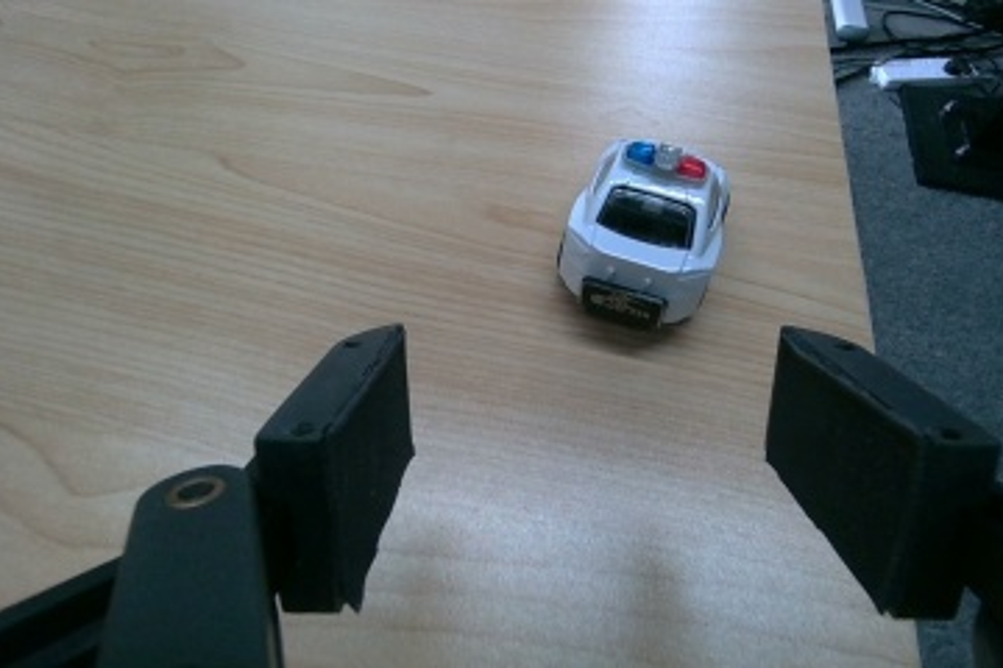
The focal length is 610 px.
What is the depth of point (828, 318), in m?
0.174
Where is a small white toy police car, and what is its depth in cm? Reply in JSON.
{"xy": [647, 235], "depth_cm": 15.1}
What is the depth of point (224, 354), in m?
0.158
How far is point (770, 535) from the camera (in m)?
0.139
